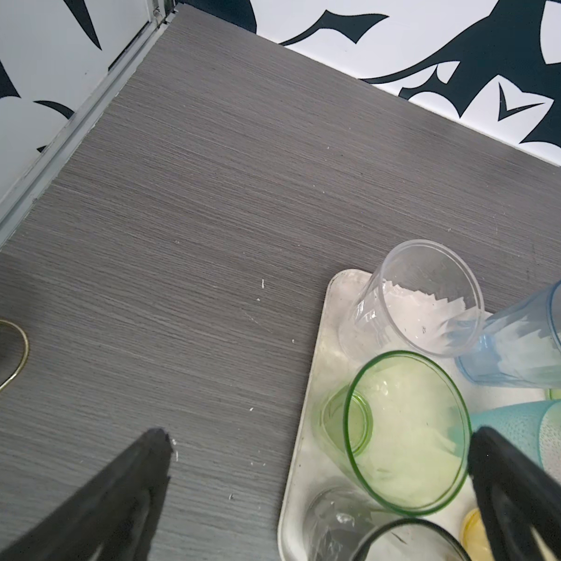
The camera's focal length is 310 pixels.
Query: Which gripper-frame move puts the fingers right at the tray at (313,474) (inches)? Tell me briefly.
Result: It needs 0 inches left, 8 inches down and 4 inches forward.
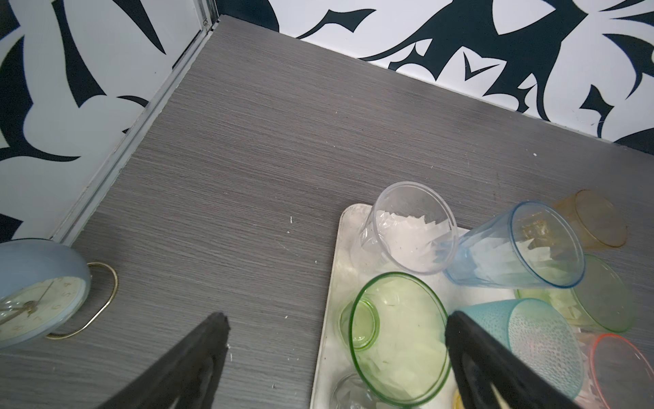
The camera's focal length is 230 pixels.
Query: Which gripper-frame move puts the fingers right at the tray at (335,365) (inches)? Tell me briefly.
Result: It needs 0 inches right, 8 inches down and 4 inches forward.
